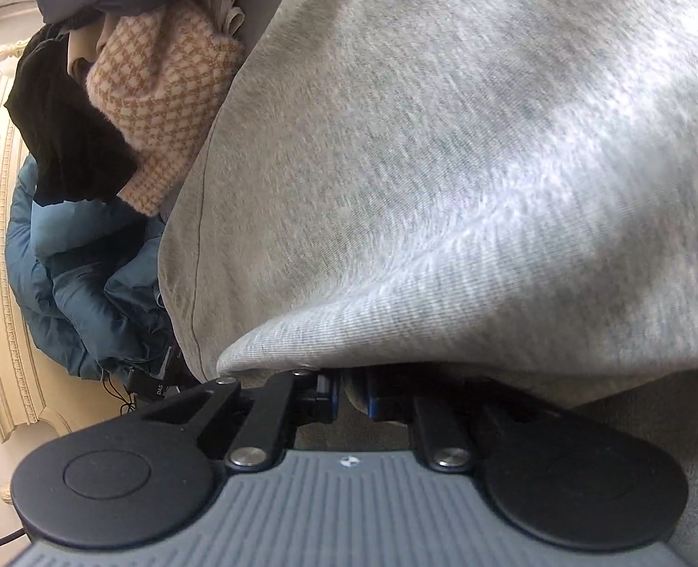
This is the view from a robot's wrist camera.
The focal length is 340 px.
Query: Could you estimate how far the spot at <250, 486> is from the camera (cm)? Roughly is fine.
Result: I'd say 5 cm.
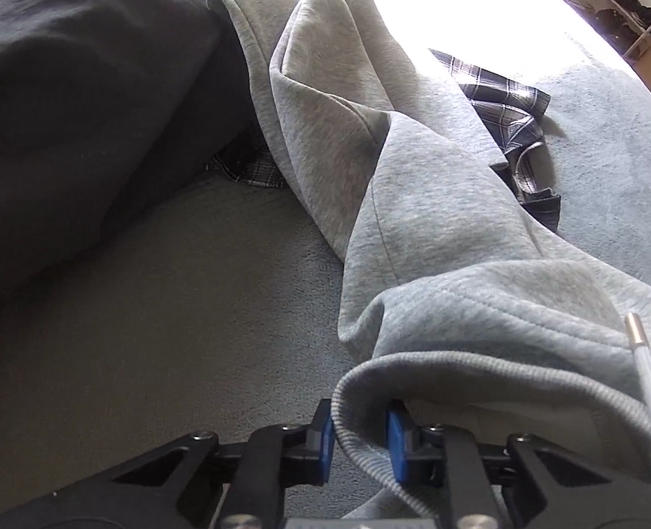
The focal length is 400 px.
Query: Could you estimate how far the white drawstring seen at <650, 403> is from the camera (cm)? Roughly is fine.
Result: I'd say 8 cm.
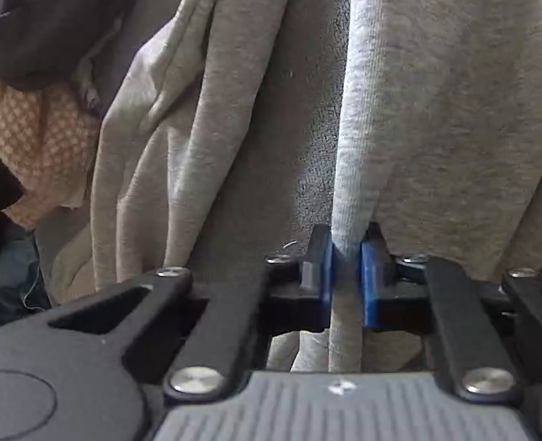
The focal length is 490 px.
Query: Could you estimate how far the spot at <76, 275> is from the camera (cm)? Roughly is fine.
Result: I'd say 57 cm.
